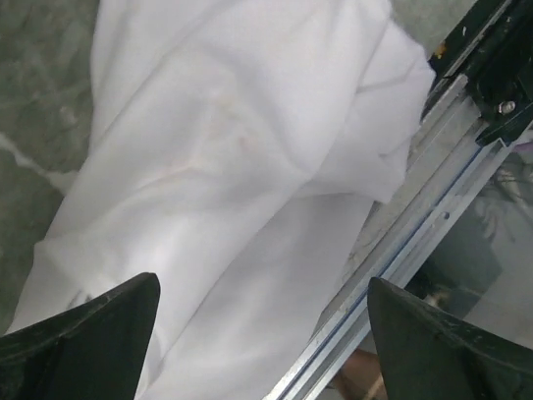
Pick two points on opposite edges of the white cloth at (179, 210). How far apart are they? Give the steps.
Physical span ≈ 18.8 cm
Opposite edges: (75, 182), (347, 257)
Span in the image = √((347 - 75)² + (257 - 182)²) = 282 px
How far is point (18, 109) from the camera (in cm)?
21.5
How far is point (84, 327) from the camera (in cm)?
9.1
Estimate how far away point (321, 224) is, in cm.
27.6
